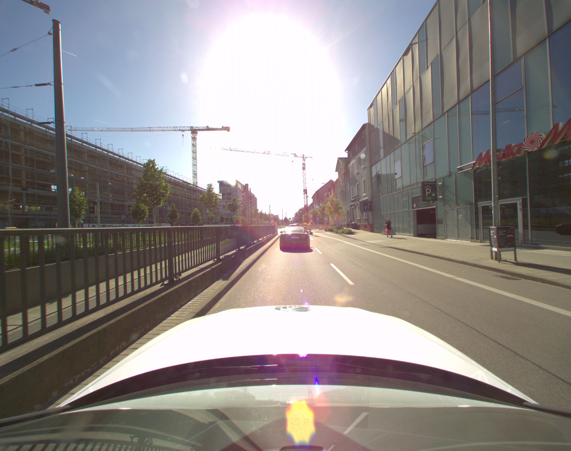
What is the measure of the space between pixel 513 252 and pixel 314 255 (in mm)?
8539

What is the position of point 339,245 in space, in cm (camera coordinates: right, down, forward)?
(375, 156, 1610)

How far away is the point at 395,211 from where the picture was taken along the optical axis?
76.7 feet

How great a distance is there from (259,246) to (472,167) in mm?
13652

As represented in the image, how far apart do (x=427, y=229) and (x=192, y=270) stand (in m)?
21.6

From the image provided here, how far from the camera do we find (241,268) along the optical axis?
6865 mm

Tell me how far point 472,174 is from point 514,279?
10.1 metres

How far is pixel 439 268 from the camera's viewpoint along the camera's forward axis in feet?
24.3

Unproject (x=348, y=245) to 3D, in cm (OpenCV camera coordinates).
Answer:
(444, 155, 1610)

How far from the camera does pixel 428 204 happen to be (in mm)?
17710

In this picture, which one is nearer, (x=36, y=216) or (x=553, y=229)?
(x=553, y=229)

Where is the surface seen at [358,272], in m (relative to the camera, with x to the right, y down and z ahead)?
(2.24, 1.53, 6.96)

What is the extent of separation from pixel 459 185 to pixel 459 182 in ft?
0.57

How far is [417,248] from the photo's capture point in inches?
490

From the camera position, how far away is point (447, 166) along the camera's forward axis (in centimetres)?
1542

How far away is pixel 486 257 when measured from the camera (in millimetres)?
8584

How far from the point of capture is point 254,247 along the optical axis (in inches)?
428

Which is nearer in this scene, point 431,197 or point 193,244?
point 193,244

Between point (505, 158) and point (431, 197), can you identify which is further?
point (431, 197)

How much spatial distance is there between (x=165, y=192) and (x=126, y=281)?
13.6m

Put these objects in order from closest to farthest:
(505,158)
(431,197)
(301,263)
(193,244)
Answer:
(193,244) < (301,263) < (505,158) < (431,197)

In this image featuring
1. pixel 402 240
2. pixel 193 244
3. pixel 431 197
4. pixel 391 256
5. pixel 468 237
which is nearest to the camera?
pixel 193 244

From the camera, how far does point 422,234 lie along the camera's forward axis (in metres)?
20.2
